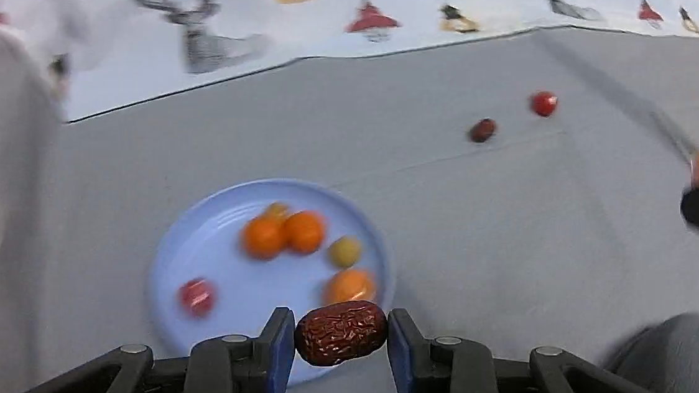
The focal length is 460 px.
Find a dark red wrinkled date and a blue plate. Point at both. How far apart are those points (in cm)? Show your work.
Dark red wrinkled date: pixel (341, 333), depth ≈ 13.9 cm
Blue plate: pixel (183, 240), depth ≈ 39.7 cm
Offset across the image ≈ 14.3 cm
Depth offset = 39.7 - 13.9 = 25.8 cm
Distance = sqrt(offset across the image^2 + depth offset^2) = sqrt(14.3^2 + 25.8^2) = 29.5 cm
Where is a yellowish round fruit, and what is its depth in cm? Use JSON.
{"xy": [343, 251], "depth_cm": 39.5}
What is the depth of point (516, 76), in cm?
58.8
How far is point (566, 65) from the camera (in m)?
0.609
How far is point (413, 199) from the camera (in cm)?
45.2
